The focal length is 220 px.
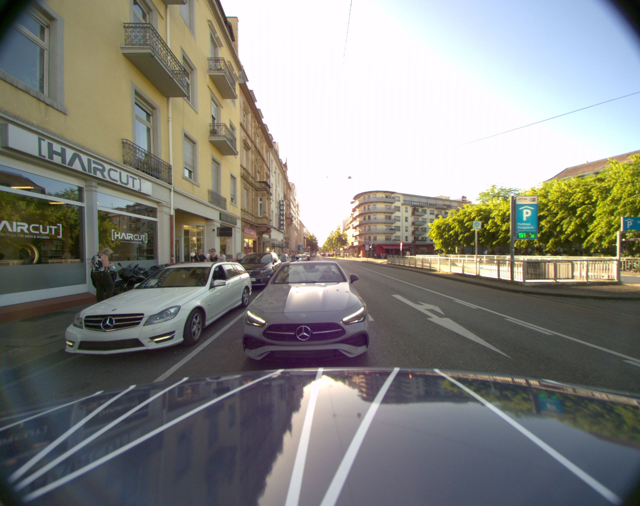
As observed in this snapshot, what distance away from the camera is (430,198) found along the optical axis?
68.5 metres

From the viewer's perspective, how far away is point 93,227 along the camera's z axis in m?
6.68

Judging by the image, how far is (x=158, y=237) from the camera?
9604 millimetres

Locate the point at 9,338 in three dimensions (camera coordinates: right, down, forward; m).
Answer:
(-6.00, 1.59, 4.32)

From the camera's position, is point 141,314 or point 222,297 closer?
point 141,314

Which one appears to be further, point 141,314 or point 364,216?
point 364,216

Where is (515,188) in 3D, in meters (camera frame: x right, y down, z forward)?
(36.72, -12.65, 42.46)

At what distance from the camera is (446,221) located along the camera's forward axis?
109ft

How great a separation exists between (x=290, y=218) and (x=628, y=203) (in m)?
40.8

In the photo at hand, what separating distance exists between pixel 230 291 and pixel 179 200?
7.66 metres

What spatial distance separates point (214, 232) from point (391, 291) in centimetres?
1125

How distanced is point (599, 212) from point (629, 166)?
3.02 metres

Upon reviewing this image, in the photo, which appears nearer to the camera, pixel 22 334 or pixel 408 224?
pixel 22 334

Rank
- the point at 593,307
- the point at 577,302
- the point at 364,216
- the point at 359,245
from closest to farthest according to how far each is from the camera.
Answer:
the point at 593,307 → the point at 577,302 → the point at 364,216 → the point at 359,245

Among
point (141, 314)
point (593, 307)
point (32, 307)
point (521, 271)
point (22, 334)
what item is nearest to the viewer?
point (141, 314)

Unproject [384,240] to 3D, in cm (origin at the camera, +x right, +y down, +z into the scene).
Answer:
(1677, -396, 5996)

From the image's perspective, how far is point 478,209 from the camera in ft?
89.5

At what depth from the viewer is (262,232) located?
23.9 metres

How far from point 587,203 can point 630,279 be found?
24.8 feet

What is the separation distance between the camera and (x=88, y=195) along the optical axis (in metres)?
6.57

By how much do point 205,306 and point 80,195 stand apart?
5.81m

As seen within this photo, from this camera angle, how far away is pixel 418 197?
218 feet

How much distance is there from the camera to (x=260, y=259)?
1130cm
